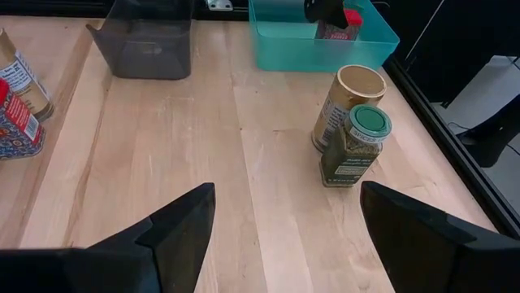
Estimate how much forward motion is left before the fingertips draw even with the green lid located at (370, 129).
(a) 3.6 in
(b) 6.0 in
b
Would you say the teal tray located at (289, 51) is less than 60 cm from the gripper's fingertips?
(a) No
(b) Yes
b
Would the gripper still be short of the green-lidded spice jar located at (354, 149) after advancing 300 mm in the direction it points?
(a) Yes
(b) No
b
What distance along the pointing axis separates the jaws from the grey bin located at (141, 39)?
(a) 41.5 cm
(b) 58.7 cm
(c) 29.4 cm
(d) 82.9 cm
c
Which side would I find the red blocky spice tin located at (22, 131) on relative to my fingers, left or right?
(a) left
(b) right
a
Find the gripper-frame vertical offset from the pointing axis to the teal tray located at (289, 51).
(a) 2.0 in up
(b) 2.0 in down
a
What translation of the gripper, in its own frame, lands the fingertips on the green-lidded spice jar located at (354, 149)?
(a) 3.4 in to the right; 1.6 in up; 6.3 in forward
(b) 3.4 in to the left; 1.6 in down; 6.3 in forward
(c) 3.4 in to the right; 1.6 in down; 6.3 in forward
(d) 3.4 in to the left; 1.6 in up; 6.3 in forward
c
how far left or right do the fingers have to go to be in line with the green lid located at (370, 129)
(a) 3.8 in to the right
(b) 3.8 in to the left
a
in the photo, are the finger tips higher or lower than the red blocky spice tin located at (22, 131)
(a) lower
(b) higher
a
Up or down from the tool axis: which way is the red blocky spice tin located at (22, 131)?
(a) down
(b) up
a
